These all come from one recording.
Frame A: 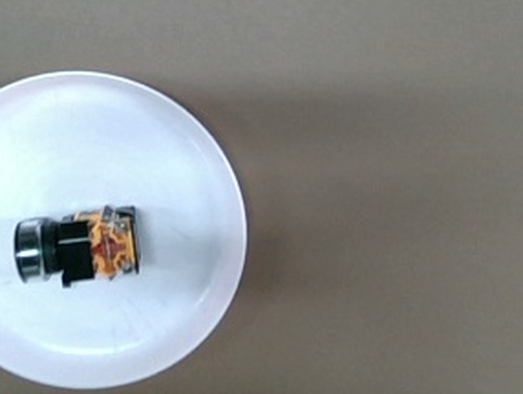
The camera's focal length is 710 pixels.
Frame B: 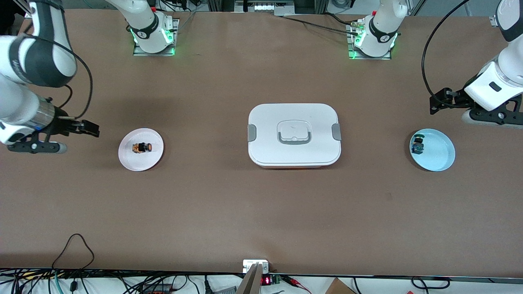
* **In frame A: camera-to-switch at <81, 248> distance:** 37.9 cm
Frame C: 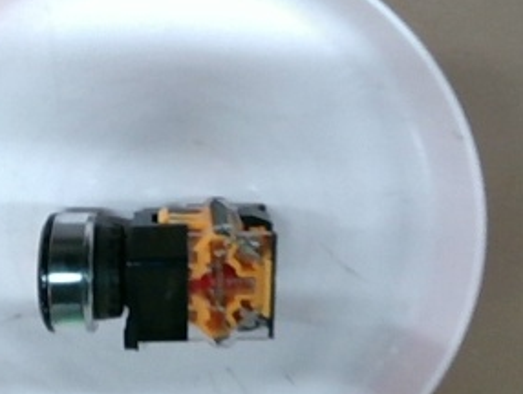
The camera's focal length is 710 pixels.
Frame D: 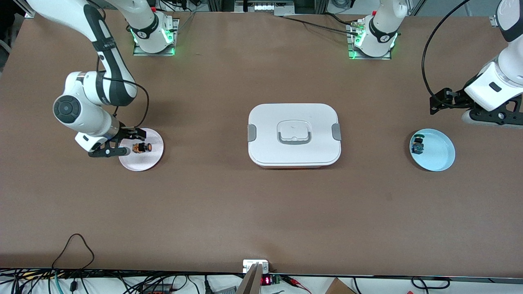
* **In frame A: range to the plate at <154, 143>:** 39.7 cm
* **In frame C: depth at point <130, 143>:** 21.3 cm
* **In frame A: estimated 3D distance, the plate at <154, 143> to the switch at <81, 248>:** 7.1 cm
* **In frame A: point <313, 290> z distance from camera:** 42.8 cm
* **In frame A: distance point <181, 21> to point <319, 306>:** 18.6 cm
